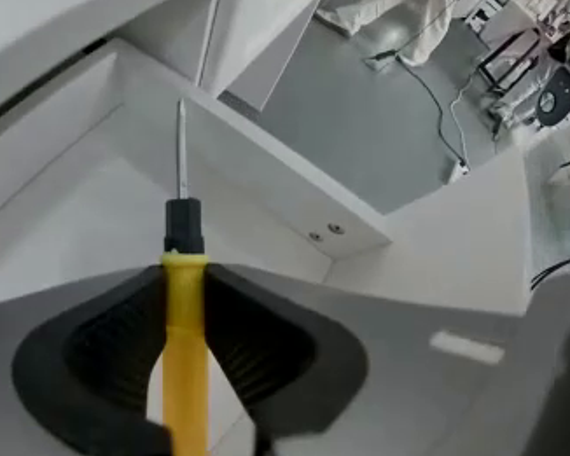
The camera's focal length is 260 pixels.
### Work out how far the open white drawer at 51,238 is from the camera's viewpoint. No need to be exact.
Maybe 177 millimetres.

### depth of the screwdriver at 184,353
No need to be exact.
The depth is 111 millimetres.

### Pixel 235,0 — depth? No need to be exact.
About 135 millimetres from the camera.

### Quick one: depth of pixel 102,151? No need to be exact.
Somewhere near 207 millimetres.

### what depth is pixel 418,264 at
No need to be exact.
Close to 203 millimetres.

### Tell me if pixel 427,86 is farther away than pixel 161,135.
yes

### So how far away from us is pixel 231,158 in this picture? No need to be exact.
It's 224 millimetres away.

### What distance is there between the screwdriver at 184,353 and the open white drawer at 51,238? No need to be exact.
My estimate is 173 millimetres.

